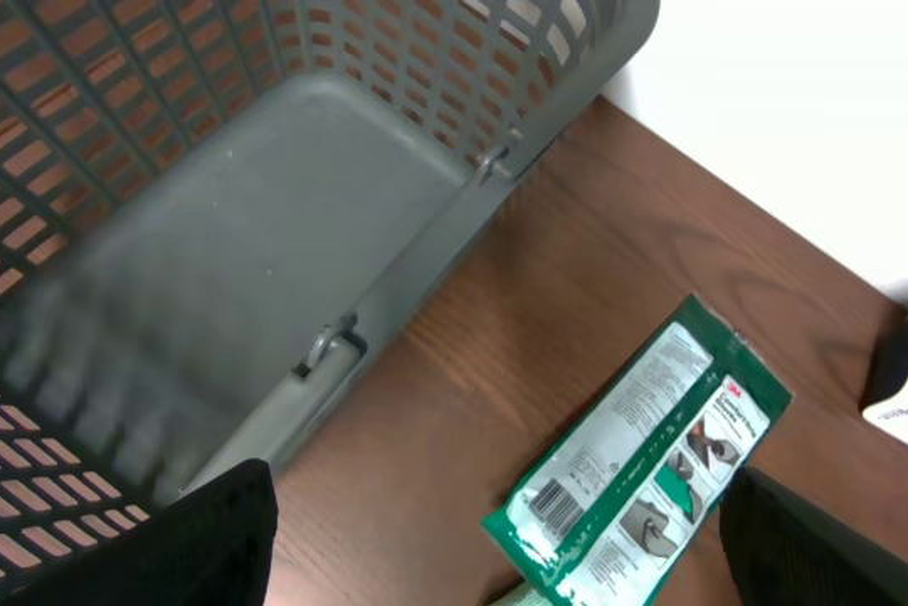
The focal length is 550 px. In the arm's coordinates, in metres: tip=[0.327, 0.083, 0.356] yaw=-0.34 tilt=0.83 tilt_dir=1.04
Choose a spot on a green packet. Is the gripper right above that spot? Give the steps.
Green packet: pixel (599, 519)
Where the gripper would land: (404, 504)
Gap right in the image ~ 0.150 m
Gap up in the image ~ -0.010 m
Image right, in the arm's axes = (cos(yaw), sin(yaw)) = (cos(-0.34), sin(-0.34)) = (0.943, -0.333)
Image up, in the arm's axes = (-sin(yaw), cos(yaw)) = (0.333, 0.943)
Move = gap right * image right + gap up * image up = 0.150 * (0.943, -0.333) + (-0.010) * (0.333, 0.943) = (0.138, -0.059) m
New position = tip + move = (0.327, 0.083) + (0.138, -0.059) = (0.465, 0.024) m
Length of the move = sqrt(0.138**2 + (-0.059)**2) = 0.150 m
Lined up (within 0.02 m)? 0.150 >= 0.02, so no
